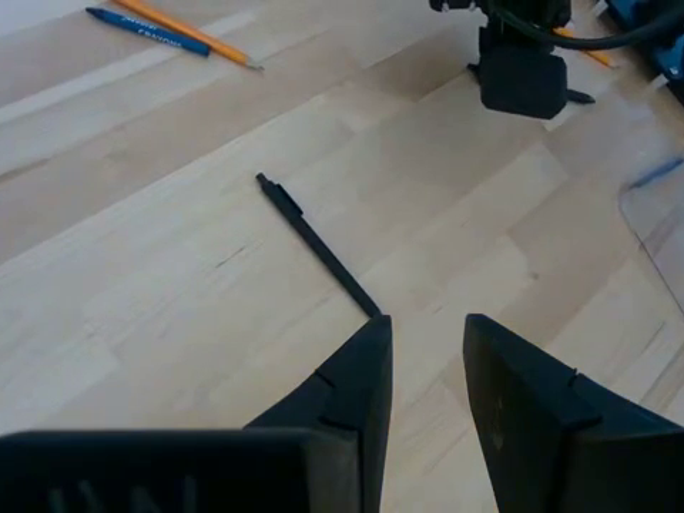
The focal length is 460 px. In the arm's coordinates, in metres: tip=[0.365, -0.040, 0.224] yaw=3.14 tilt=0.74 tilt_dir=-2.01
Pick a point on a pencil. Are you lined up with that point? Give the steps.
Pencil: at (203, 36)
Spot straight below the gripper: (277, 385)
Gap right in the picture ≈ -0.077 m
Gap up in the picture ≈ 0.264 m
Picture right, in the arm's axes = (cos(yaw), sin(yaw)) = (cos(3.14), sin(3.14)) = (-1.000, 0.002)
Picture up, in the arm's axes = (-sin(yaw), cos(yaw)) = (-0.002, -1.000)
Move = gap right × picture right + gap up × picture up = -0.077 × (-1.000, 0.002) + 0.264 × (-0.002, -1.000) = (0.076, -0.264) m
Target = tip + move = (0.365, -0.040) + (0.076, -0.264) = (0.441, -0.304) m
Distance to move = √(0.076² + (-0.264)²) = 0.275 m
Lined up (within 0.02 m)? 0.275 ≥ 0.02, so no
